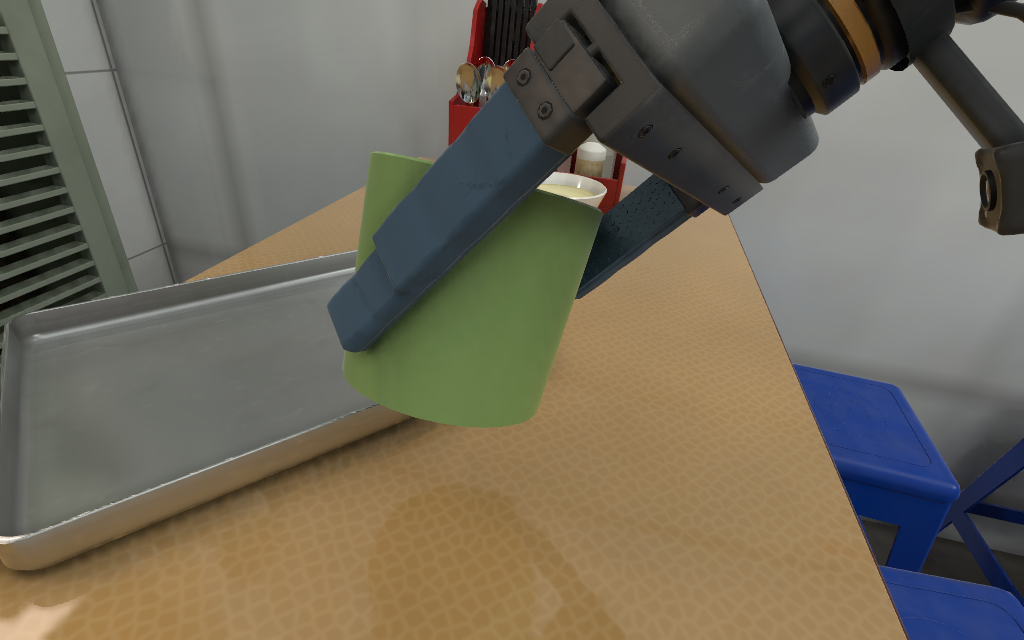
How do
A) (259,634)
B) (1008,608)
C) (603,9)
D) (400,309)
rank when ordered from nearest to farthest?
(603,9) → (400,309) → (259,634) → (1008,608)

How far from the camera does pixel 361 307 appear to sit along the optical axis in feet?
0.644

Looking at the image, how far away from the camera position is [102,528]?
0.239 m

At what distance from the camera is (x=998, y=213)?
0.461ft

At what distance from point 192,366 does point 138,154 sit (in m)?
1.119

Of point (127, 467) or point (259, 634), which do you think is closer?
point (259, 634)

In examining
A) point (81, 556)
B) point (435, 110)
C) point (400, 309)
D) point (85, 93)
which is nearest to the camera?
point (400, 309)

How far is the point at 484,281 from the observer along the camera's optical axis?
0.196m

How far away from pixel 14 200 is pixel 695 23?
0.943m

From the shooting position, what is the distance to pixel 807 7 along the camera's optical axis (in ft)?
0.448

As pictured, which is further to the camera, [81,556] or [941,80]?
[81,556]

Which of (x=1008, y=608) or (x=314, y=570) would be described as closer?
(x=314, y=570)

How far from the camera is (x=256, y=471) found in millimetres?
278

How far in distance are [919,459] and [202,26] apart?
1.465 metres

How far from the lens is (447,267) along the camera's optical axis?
0.585 feet

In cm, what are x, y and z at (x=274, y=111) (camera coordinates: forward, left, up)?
(105.6, 49.5, 43.5)

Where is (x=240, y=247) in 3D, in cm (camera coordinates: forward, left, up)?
(124.9, 66.9, 17.9)

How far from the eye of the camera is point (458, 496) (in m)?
0.287

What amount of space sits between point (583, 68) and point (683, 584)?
239mm

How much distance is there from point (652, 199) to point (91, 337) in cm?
41.9

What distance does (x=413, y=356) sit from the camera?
0.204 m

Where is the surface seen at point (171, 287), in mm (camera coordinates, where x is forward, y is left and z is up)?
(419, 281, 27)
